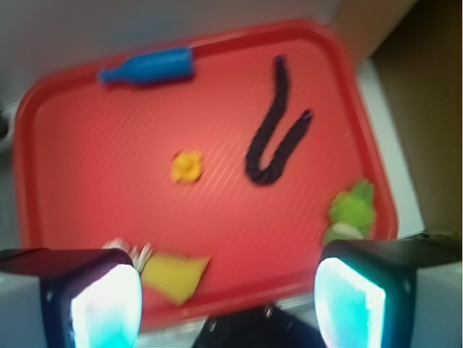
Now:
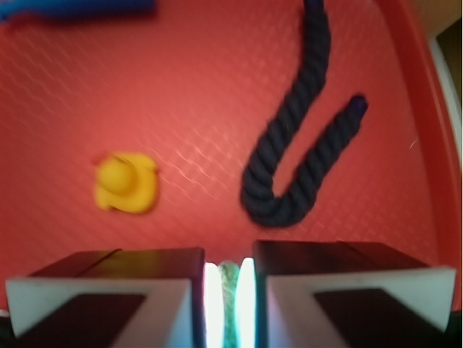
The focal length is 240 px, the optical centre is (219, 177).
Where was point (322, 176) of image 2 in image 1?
[287, 157]
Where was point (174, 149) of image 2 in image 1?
[208, 149]
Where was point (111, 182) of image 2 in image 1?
[182, 164]
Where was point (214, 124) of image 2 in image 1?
[228, 134]
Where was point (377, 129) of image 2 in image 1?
[322, 128]
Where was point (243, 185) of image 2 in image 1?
[245, 164]
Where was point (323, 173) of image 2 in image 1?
[287, 155]
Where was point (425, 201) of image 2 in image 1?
[358, 168]
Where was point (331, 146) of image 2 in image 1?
[291, 140]
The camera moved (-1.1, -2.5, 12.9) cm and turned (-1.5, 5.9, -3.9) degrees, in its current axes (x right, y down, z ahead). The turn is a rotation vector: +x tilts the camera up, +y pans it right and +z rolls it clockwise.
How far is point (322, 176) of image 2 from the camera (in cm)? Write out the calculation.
In image 1: (287, 157)
Lens distortion: small
With the camera's turn undone = (287, 157) rotated by (1.5, -5.9, 3.9) degrees = (262, 155)
Shift in x = 262 - 322 = -60 px
Pixels from centre = 262 - 219 = 43 px
Depth = (focal length × move right - pixels from centre × move ahead) / shift = (240 × (-1.1) - 43 × 12.9) / (-60) = (-264 - 554.7) / (-60) = -818.7 / (-60) = 13.6 cm
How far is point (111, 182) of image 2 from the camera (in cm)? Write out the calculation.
In image 1: (182, 164)
Lens distortion: small
With the camera's turn undone = (182, 164) rotated by (1.5, -5.9, 3.9) degrees = (157, 154)
Shift in x = 157 - 111 = 46 px
Pixels from centre = 157 - 219 = -62 px
Depth = (focal length × move right - pixels from centre × move ahead) / shift = (240 × (-1.1) - (-62) × 12.9) / 46 = (-264 - (-799.8)) / 46 = 535.8 / 46 = 11.6 cm
